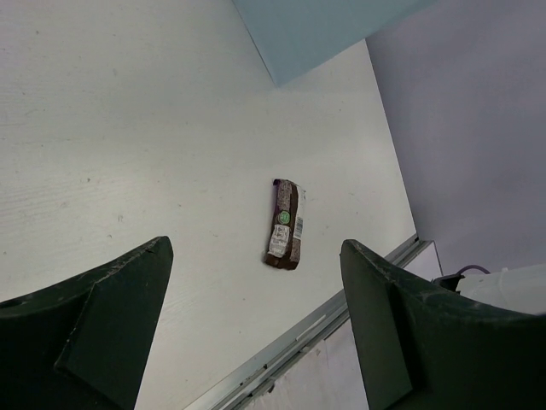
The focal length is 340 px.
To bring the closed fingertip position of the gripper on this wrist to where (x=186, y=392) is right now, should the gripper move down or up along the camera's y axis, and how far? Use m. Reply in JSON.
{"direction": "down", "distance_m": 0.172}

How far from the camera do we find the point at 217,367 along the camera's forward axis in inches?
14.55

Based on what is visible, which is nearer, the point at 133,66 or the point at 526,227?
the point at 133,66

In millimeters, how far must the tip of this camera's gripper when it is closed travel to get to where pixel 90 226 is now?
219

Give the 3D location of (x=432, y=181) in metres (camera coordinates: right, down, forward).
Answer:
(0.393, -0.064, 0.790)

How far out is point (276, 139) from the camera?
49.6cm

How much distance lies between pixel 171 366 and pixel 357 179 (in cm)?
45.7

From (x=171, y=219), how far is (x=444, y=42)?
2.275ft

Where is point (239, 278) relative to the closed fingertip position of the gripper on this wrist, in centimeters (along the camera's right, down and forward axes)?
(-2.8, 7.0, 26.1)

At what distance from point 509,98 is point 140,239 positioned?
734mm

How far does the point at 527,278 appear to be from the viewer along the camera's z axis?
443 mm

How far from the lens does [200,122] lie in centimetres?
40.6

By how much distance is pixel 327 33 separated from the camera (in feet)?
1.40

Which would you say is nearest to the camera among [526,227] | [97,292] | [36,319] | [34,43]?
[36,319]

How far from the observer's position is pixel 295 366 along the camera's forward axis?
44.6cm

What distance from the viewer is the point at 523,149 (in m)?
0.67

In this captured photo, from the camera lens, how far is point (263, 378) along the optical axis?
0.42 meters

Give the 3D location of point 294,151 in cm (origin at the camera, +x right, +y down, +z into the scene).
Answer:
(4.4, -8.8, 51.9)

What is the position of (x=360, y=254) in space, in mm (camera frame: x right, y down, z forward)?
(33, 17, 119)

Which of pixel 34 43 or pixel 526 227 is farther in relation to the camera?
pixel 526 227

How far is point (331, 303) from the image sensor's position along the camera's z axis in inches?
20.73

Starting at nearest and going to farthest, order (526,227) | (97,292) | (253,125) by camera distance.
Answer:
(97,292)
(253,125)
(526,227)

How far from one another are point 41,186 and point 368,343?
29.0 cm

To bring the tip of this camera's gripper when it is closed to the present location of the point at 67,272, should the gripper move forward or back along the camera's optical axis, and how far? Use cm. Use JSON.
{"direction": "forward", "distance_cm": 13.6}

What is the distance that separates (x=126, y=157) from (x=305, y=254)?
0.28 metres

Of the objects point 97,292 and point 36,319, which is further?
point 97,292

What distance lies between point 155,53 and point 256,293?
30.9 centimetres
